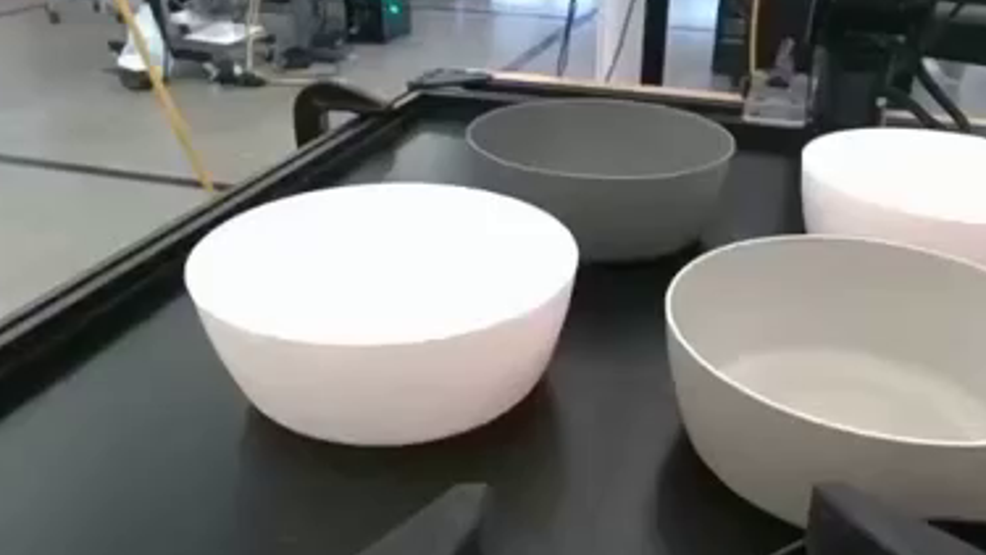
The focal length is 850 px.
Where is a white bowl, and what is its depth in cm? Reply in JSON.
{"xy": [379, 293], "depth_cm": 42.0}
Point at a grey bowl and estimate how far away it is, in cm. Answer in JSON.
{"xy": [632, 145], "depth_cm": 58.6}
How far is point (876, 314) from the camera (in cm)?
38.5
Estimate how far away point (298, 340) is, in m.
0.295
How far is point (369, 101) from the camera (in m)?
0.682
